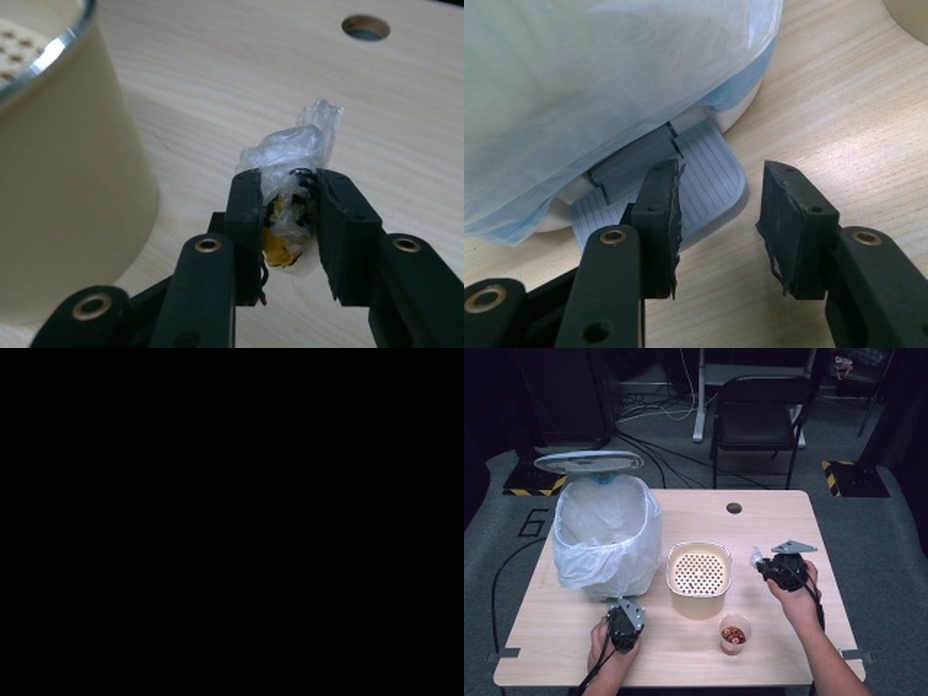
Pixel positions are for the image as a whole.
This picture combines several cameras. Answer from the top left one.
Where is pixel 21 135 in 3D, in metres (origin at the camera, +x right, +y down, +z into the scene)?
(-0.066, -0.012, 0.104)

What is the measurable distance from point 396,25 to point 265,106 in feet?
0.586

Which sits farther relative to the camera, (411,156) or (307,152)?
(411,156)

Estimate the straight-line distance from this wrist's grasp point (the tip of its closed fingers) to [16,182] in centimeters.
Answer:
9.1

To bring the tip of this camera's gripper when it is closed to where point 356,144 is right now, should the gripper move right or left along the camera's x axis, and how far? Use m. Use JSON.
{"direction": "right", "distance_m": 0.075}

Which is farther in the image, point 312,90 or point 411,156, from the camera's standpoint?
point 312,90

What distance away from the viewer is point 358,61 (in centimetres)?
28.2

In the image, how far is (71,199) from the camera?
0.136 m

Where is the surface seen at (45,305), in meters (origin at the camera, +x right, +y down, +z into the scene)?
(-0.094, 0.067, 0.169)

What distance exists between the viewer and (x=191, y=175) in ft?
0.748

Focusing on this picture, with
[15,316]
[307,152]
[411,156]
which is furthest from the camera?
[411,156]

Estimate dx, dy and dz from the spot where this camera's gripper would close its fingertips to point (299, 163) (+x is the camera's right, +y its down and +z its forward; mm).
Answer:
(6, -10, 2)

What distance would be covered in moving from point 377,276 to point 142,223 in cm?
15.1

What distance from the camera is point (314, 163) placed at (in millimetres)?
115

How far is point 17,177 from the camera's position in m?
0.112

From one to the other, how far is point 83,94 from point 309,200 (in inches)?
3.54

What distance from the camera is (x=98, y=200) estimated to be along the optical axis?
0.150 metres

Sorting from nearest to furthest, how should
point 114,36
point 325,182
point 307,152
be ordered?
1. point 325,182
2. point 307,152
3. point 114,36

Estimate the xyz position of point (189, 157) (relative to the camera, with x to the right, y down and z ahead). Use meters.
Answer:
(-0.031, -0.012, 0.237)

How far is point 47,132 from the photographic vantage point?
0.112 meters

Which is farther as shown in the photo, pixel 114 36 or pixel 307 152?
pixel 114 36

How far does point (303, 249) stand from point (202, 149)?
5.69 inches

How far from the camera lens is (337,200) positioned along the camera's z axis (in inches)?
3.28

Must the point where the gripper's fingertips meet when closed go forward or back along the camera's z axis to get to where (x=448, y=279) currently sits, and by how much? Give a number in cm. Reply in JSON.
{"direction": "back", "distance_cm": 5.5}

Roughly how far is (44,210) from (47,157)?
0.024 meters

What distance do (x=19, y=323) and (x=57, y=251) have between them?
0.221 ft

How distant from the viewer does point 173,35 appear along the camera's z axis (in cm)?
32.4
